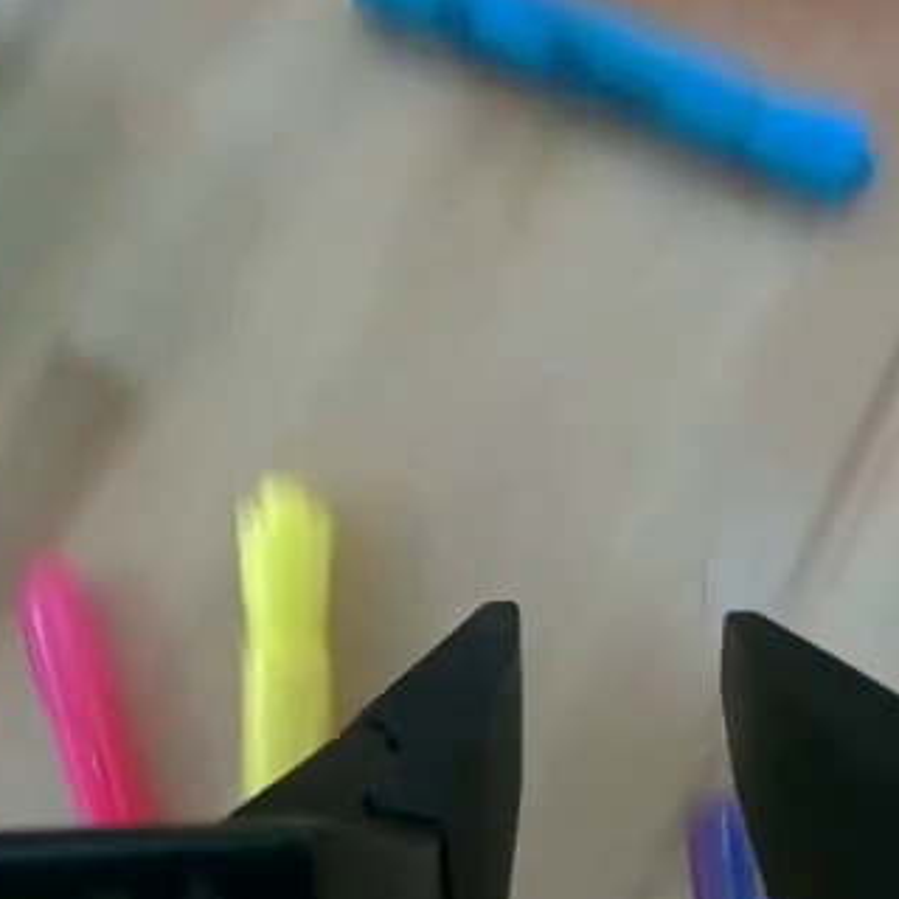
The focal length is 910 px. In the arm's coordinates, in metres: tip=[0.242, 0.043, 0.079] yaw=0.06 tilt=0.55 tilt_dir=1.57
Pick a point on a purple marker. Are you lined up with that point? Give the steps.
Purple marker: at (726, 875)
Where the gripper would land: (589, 659)
Offset right in the image: about 0.027 m
Offset up in the image: about -0.042 m
Image right, in the arm's axes = (cos(yaw), sin(yaw)) = (cos(0.06), sin(0.06)) = (0.998, 0.060)
Image up, in the arm's axes = (-sin(yaw), cos(yaw)) = (-0.060, 0.998)
Move = offset right * image right + offset up * image up = 0.027 * (0.998, 0.060) + (-0.042) * (-0.060, 0.998) = (0.029, -0.040) m
Target = tip + move = (0.242, 0.043) + (0.029, -0.040) = (0.271, 0.003) m
Distance to move = sqrt(0.029^2 + (-0.040)^2) = 0.049 m
Lined up (within 0.02 m)? 0.049 >= 0.02, so no
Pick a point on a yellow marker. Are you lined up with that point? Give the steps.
Yellow marker: at (287, 644)
Where the gripper would land: (589, 659)
Offset right in the image: about -0.058 m
Offset up in the image: about 0.002 m
Image right, in the arm's axes = (cos(yaw), sin(yaw)) = (cos(0.06), sin(0.06)) = (0.998, 0.060)
Image up, in the arm's axes = (-sin(yaw), cos(yaw)) = (-0.060, 0.998)
Move = offset right * image right + offset up * image up = -0.058 * (0.998, 0.060) + 0.002 * (-0.060, 0.998) = (-0.058, -0.001) m
Target = tip + move = (0.242, 0.043) + (-0.058, -0.001) = (0.184, 0.042) m
Distance to move = sqrt((-0.058)^2 + (-0.001)^2) = 0.058 m
Lined up (within 0.02 m)? 0.058 >= 0.02, so no
